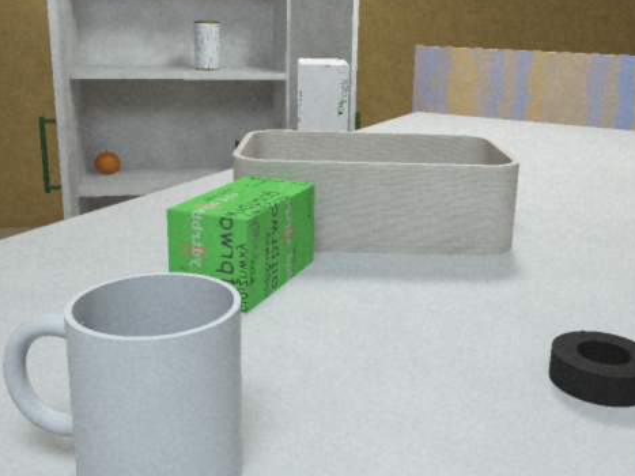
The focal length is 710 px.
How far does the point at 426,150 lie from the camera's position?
797 millimetres

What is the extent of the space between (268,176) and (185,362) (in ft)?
1.18

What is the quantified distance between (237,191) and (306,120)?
0.32 meters

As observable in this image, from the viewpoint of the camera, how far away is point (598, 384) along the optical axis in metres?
0.40

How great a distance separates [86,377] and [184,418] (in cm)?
4.3

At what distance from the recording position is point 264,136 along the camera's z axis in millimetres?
790

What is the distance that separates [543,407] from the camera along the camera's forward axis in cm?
40.2

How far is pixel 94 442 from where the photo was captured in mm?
303

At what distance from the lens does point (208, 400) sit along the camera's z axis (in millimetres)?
303

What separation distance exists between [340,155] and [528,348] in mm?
387

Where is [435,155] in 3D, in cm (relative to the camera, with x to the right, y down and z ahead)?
(13.5, -9.4, 79.8)

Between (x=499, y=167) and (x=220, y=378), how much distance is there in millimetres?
402

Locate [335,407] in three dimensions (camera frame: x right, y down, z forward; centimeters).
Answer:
(1.0, 9.5, 40.1)

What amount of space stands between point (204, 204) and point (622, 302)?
334 millimetres

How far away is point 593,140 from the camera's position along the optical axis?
128.7 centimetres

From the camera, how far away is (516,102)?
4.963ft

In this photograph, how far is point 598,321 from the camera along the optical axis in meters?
0.52

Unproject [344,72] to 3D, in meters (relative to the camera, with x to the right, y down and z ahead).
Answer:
(0.033, -0.202, 0.855)
